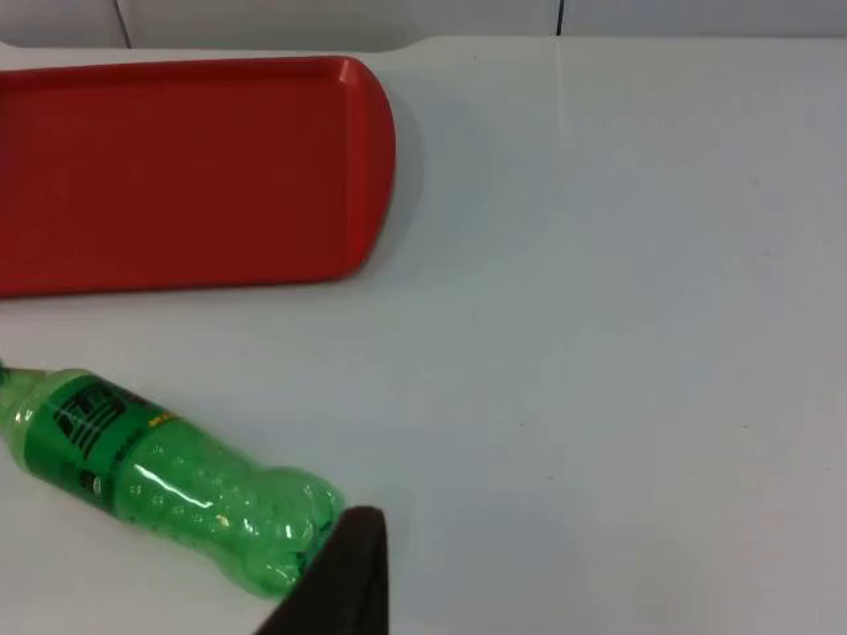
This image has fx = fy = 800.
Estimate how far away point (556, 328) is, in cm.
50.6
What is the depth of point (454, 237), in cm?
56.1
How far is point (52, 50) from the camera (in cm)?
73.0
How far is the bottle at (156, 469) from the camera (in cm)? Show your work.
True size ≈ 5.5 cm
Edges: (132, 522), (180, 417)
Size in the image = √((180 - 132)² + (522 - 417)²) = 115 px
Distance = focal length · true size / size in the image = 800 · 5.5 / 115 = 38.3 cm
